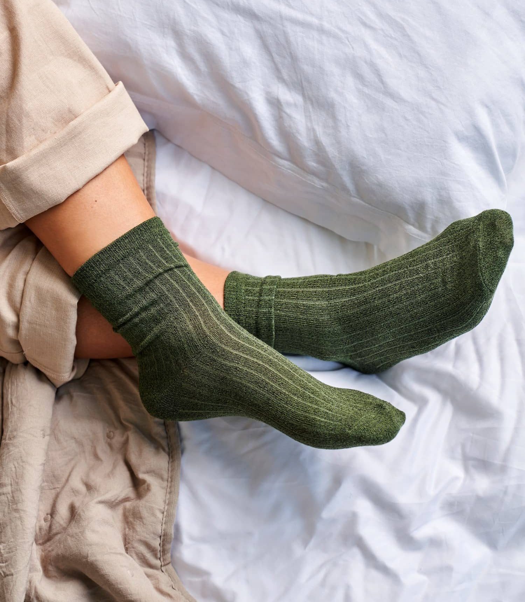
Q: Do you know how wide the green ribbed sock near 215,350 is?
A: Approx. 99 millimetres
Q: Measure longest side of the green ribbed sock near 215,350.
A: Approx. 300 millimetres
Q: Need depth of the green ribbed sock near 215,350 from the camera.
A: Approx. 696 millimetres
